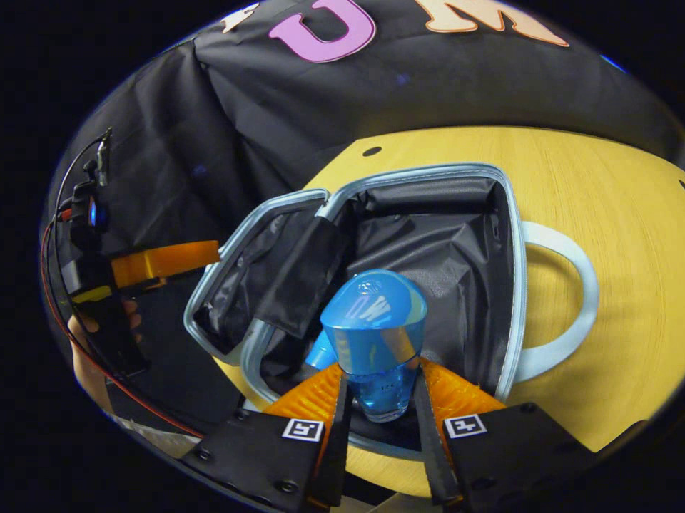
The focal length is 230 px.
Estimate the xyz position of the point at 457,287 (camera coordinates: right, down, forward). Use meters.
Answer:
(0.119, 0.037, 0.217)

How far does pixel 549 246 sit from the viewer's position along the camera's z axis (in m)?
0.144

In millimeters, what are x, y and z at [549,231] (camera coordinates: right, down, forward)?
(189, -29, 148)

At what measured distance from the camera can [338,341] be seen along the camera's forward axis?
8.8 centimetres

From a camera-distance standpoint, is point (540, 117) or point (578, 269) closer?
point (578, 269)

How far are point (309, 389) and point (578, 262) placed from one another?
225mm

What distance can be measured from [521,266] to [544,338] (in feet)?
0.328

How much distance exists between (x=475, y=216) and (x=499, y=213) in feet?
0.150

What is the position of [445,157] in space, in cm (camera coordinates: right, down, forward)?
(20.3, -23.8, 40.1)

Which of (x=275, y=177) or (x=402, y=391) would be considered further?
(x=275, y=177)

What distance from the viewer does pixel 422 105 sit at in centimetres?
46.2

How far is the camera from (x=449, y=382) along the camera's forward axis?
93mm

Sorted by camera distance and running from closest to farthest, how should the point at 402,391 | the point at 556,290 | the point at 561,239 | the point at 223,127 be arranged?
the point at 402,391, the point at 561,239, the point at 556,290, the point at 223,127

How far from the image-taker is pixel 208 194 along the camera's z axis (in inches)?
28.81

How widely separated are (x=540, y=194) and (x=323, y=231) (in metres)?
0.322

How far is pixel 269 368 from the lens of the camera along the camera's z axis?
0.222 m

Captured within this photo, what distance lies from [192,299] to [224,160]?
2.078 ft

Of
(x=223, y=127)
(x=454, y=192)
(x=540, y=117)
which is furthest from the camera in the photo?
(x=223, y=127)

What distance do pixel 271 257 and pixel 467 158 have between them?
419 mm

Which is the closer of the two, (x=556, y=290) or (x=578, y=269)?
(x=578, y=269)

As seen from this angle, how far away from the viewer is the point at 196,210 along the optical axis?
0.704 metres

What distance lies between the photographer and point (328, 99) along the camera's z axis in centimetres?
55.0

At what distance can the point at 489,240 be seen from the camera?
227 mm
